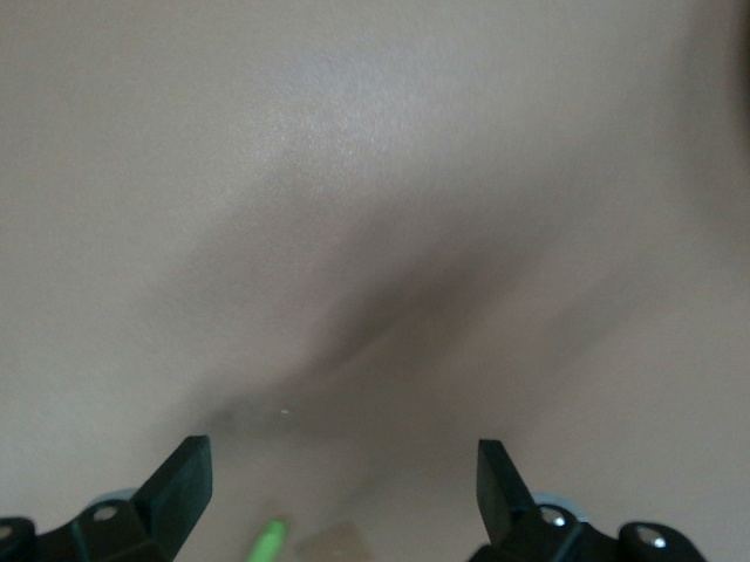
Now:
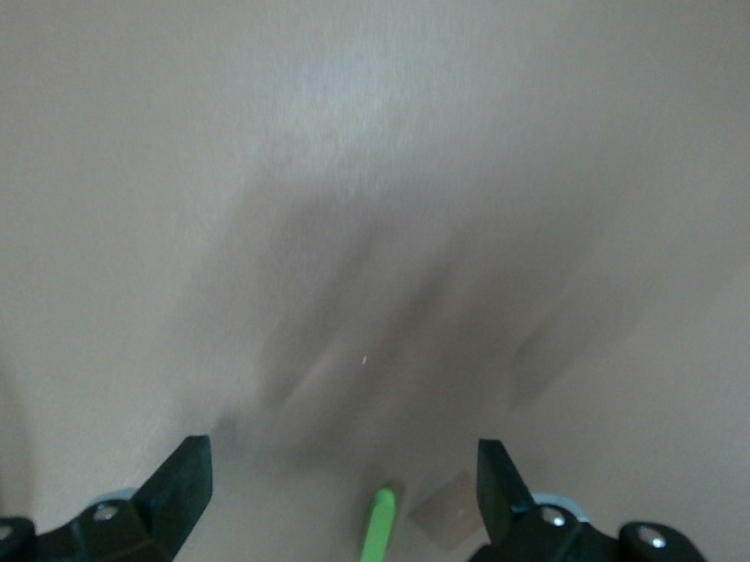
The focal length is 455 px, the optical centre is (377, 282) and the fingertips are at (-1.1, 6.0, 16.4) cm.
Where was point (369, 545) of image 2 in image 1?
out of view
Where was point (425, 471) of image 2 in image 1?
[317, 509]
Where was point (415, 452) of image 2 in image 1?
[310, 496]
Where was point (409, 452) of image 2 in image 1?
[305, 495]
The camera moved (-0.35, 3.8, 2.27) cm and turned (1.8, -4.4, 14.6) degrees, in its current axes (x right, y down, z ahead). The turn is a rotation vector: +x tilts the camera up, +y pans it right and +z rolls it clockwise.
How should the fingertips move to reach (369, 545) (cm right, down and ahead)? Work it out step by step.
In image 1: out of view, so can't triangulate
Depth by eye: about 17.4 cm
Right of the camera = (x - centre x) * depth / focal length = (369 - 377) * 17.4 / 455 = -0.3 cm
Down from the camera = (y - centre y) * depth / focal length = (545 - 282) * 17.4 / 455 = 10.1 cm
Offset = (right, down, depth) - fingertips = (-0.3, 10.1, 17.4) - (-1.1, 6.0, 16.4) = (0.8, 4.1, 1.0) cm
Would closing now pinch that exact spot? no
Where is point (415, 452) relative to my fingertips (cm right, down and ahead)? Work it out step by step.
In image 1: (310, 496)
Lens distortion: small
Without the rotation = (310, 496) rotated by (-1.8, 4.4, -14.6) degrees = (403, 518)
Parallax in y = 518 - 452 = 66 px
Pixels from centre = 518 - 282 = 236 px
Depth = (focal length * move down - pixels from centre * move ahead) / parallax = (455 * 3.8 - 236 * 2.27) / 66 = (1729 - 535.72) / 66 = 1193.28 / 66 = 18.1 cm
Right of the camera = (x - centre x) * depth / focal length = (415 - 377) * 18.1 / 455 = 1.5 cm
Down from the camera = (y - centre y) * depth / focal length = (452 - 282) * 18.1 / 455 = 6.8 cm
Offset = (right, down, depth) - fingertips = (1.5, 6.8, 18.1) - (-1.1, 6.0, 16.4) = (2.6, 0.8, 1.7) cm
Would closing now pinch that exact spot? maybe
